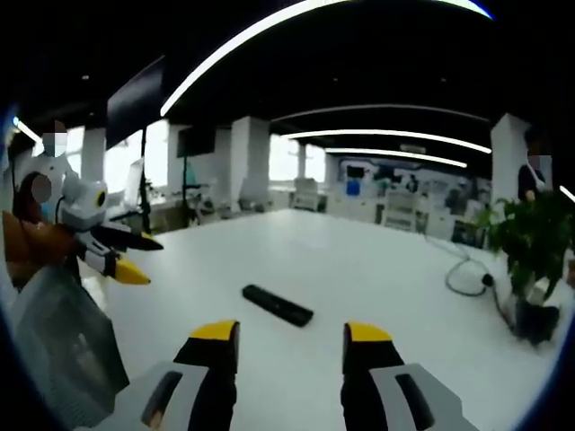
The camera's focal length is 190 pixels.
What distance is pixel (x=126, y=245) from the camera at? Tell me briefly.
Its depth is about 0.8 feet.

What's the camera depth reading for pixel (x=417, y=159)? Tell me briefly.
10.6 feet from the camera.

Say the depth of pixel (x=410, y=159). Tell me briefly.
It's about 10.9 feet away.

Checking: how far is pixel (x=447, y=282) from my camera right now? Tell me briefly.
Estimated at 1.3 feet.

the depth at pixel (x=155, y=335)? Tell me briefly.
The depth is 0.7 feet.

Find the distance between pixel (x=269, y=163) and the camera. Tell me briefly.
I'd say 13.8 feet.

